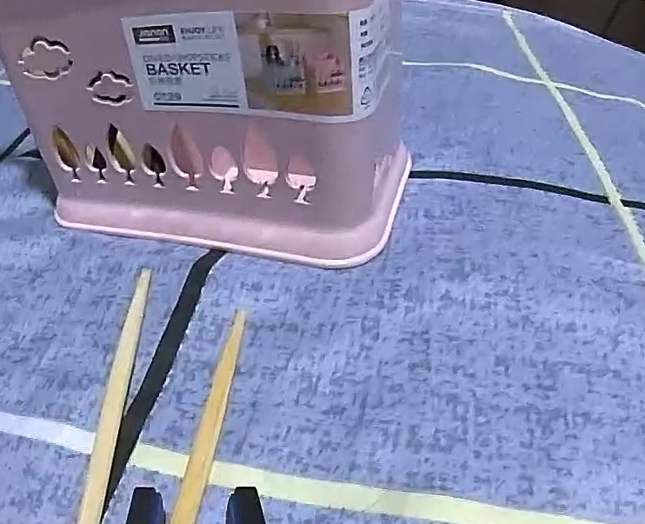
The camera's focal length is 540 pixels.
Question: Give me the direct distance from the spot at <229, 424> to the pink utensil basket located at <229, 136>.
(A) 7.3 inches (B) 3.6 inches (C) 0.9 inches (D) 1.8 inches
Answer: (B)

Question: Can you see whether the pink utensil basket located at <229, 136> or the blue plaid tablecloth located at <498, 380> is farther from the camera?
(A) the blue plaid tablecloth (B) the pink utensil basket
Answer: (B)

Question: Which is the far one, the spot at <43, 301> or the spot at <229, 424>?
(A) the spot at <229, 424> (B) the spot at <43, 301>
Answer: (B)

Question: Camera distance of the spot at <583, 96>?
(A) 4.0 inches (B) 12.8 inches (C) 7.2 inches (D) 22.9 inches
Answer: (B)

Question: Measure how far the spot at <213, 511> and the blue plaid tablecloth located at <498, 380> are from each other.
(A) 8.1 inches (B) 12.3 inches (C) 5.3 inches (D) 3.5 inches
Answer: (D)

